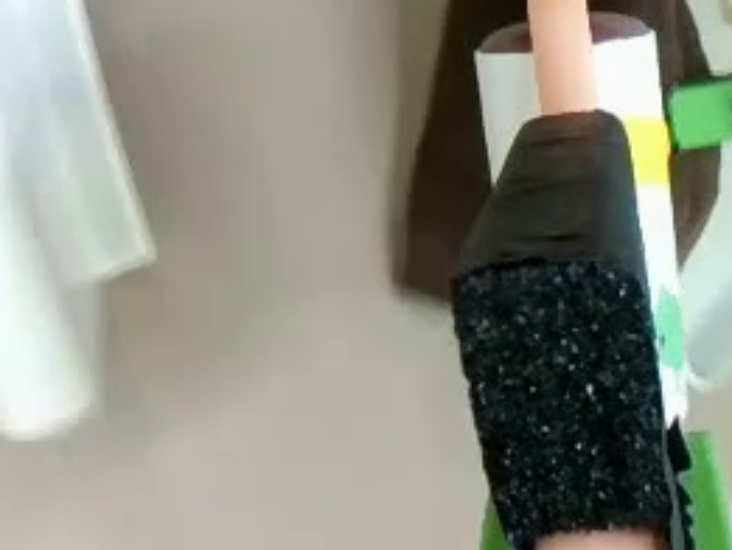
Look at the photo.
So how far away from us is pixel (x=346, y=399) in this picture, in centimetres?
Somewhere near 41.9 cm.
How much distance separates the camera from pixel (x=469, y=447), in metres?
0.481 m.
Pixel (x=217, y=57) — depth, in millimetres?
I'd estimate 362 mm.
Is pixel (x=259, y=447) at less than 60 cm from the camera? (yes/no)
Yes
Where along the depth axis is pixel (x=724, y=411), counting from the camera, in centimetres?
Depth: 68.7 cm.
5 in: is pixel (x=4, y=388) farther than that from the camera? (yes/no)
Yes
